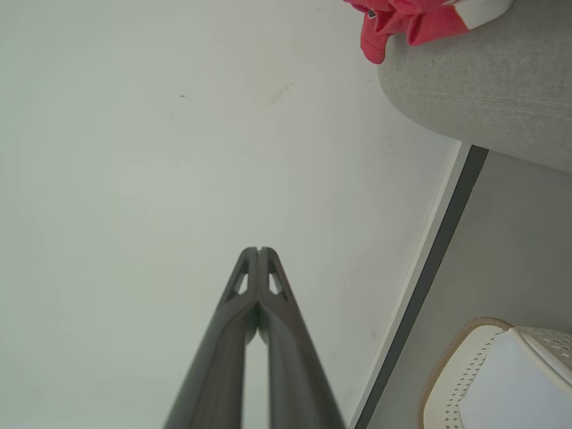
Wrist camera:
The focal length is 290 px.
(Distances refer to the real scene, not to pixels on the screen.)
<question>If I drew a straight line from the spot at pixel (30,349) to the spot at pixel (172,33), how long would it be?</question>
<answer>79.7 centimeters</answer>
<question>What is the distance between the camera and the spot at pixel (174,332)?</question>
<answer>66.9 centimeters</answer>
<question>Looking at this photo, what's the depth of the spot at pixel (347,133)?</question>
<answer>55.1 centimeters</answer>
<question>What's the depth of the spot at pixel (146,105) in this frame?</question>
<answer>48.6 centimeters</answer>
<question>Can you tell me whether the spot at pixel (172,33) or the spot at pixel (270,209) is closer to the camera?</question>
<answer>the spot at pixel (172,33)</answer>
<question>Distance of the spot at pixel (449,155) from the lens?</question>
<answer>59.8 centimeters</answer>
